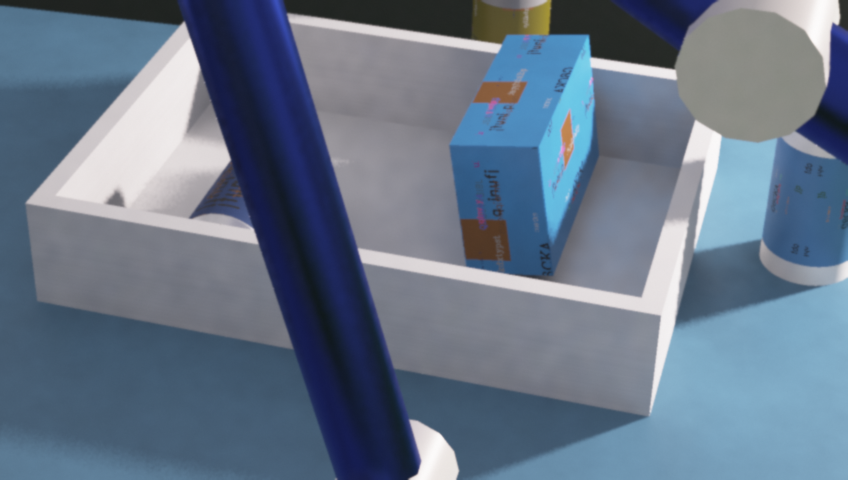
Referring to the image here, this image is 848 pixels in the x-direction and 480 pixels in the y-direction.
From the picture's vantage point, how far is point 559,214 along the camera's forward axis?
1.175 meters

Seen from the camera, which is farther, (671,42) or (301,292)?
(301,292)

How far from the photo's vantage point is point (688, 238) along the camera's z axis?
1136mm

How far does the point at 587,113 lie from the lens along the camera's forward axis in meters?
1.249

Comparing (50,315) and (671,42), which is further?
(50,315)

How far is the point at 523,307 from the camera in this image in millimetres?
1046

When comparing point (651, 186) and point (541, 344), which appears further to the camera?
point (651, 186)

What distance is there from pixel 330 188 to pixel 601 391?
375 millimetres

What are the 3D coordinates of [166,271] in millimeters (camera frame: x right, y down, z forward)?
(-160, 20, 1105)

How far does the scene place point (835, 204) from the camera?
3.762ft

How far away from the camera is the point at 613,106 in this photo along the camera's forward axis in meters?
1.285

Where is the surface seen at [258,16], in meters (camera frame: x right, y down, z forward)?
(-0.064, -0.087, 0.691)

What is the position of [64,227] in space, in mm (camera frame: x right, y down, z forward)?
(-225, -8, 1109)

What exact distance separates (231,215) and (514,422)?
221 millimetres

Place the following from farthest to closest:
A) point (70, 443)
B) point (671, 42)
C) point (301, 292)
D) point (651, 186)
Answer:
point (651, 186), point (70, 443), point (301, 292), point (671, 42)

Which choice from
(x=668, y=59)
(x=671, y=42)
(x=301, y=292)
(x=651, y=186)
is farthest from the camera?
(x=668, y=59)

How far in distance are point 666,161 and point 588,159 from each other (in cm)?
7.3

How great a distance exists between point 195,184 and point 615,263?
305 millimetres

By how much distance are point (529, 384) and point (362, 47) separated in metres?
0.350

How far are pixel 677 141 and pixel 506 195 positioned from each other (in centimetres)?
20.2

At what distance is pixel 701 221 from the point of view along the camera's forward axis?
1.237 m

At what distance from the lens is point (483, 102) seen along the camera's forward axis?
1.175 metres

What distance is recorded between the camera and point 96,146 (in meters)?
1.166
